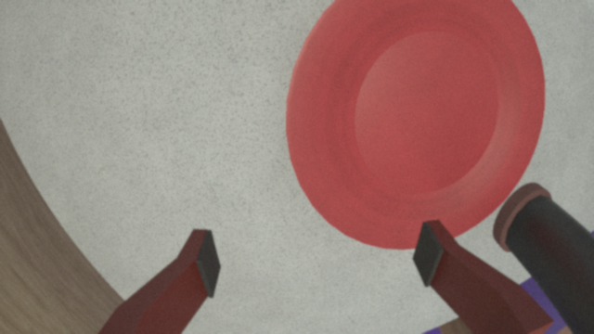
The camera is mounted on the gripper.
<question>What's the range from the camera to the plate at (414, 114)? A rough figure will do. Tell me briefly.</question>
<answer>20 cm.</answer>
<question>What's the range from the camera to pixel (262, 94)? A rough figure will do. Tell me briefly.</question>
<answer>20 cm.</answer>
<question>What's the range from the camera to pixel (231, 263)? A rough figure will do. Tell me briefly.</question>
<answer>26 cm.</answer>
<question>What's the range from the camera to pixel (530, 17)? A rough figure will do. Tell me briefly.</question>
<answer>17 cm.</answer>
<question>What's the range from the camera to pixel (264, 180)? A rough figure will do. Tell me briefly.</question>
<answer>23 cm.</answer>
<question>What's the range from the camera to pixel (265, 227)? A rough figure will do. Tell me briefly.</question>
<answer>25 cm.</answer>
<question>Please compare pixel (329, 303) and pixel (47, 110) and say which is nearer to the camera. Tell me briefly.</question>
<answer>That's pixel (47, 110).</answer>
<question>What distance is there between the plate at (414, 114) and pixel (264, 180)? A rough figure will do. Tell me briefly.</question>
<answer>They're about 13 cm apart.</answer>
